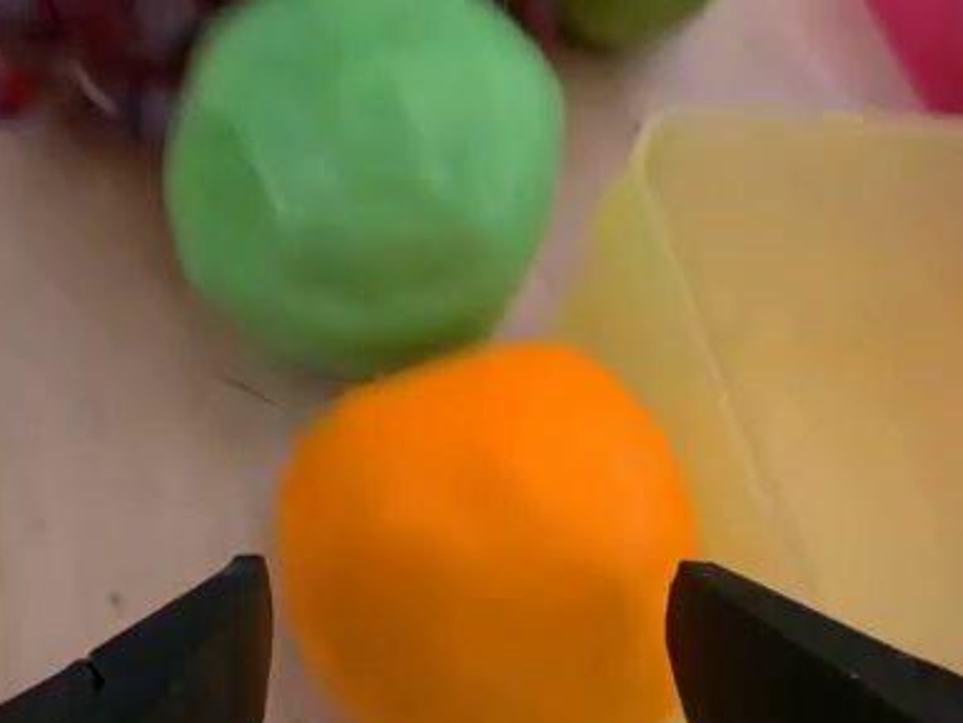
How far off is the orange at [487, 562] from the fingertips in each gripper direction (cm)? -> right: 0.3 centimeters, up: 0.4 centimeters, forward: 0.1 centimeters
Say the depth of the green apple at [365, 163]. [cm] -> 12.9 centimeters
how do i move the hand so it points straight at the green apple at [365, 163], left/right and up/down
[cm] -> left: 1.4 centimeters, up: 5.4 centimeters
